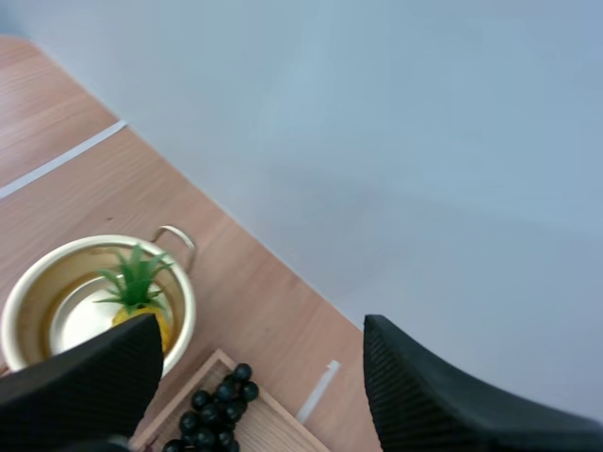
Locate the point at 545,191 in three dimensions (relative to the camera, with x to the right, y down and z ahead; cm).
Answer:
(15.8, -2.5, 23.6)

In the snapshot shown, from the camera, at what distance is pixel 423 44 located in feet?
0.729

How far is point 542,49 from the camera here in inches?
7.44

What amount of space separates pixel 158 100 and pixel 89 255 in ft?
0.668

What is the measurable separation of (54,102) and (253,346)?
0.450 meters

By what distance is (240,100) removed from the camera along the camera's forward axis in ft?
1.169

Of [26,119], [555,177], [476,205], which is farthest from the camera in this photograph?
[26,119]

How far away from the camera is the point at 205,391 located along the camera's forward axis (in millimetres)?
393

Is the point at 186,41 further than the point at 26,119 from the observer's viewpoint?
No

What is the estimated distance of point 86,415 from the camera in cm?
7.8

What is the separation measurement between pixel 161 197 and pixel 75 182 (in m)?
0.109

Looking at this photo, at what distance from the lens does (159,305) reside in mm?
379

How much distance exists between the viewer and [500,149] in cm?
23.6

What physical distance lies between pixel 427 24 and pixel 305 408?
1.372 ft

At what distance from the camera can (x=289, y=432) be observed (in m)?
0.419

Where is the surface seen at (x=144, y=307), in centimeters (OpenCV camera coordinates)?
(-16.4, 8.0, 37.5)

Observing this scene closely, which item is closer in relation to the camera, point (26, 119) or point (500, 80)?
point (500, 80)
